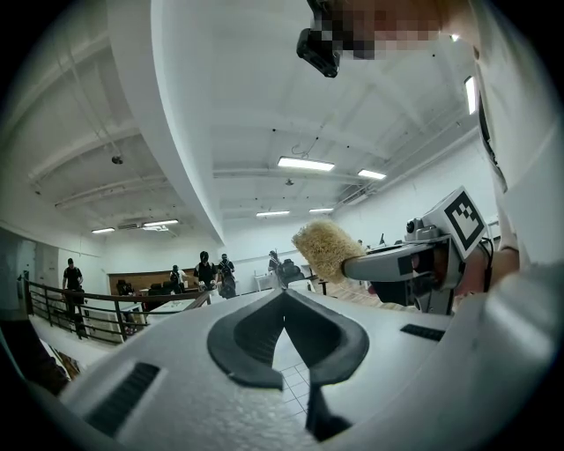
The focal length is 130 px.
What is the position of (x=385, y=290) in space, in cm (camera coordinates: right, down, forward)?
(13.5, 8.7, 13.8)

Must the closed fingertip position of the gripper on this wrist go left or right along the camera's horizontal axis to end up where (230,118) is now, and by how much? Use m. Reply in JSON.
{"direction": "left", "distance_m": 0.878}

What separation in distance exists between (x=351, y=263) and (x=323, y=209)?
5.656m

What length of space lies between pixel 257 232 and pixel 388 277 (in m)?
5.476

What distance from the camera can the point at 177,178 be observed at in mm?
1033

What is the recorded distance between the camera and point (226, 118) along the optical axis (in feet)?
5.892

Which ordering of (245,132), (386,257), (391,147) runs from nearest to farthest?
(386,257) < (245,132) < (391,147)

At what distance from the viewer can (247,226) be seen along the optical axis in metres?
5.386

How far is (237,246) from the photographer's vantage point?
16.612ft

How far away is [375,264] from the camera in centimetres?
12.1

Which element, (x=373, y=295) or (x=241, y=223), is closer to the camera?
(x=373, y=295)

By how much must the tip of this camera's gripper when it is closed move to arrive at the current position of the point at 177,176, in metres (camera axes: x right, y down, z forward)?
(-0.974, -0.495, 0.902)

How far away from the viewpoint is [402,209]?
3.801 metres

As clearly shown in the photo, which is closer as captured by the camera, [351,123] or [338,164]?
[351,123]

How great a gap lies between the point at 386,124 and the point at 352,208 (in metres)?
4.027

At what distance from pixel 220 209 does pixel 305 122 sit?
3538 millimetres

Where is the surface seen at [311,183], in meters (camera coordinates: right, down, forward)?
(0.994, -1.377, 4.351)

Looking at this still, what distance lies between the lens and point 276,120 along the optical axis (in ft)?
6.723

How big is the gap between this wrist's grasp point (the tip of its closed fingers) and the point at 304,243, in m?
0.072

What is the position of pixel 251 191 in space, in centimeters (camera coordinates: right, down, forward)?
(-96.3, -103.5, 409.1)

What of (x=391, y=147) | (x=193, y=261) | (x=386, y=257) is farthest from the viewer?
(x=193, y=261)

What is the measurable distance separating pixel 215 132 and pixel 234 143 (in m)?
0.444

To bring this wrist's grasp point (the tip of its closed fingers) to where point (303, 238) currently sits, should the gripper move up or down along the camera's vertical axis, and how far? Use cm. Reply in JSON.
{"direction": "up", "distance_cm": 3.5}

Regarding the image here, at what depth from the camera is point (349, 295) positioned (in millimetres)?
2862

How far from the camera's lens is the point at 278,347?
0.636m

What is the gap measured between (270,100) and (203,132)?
3.840ft
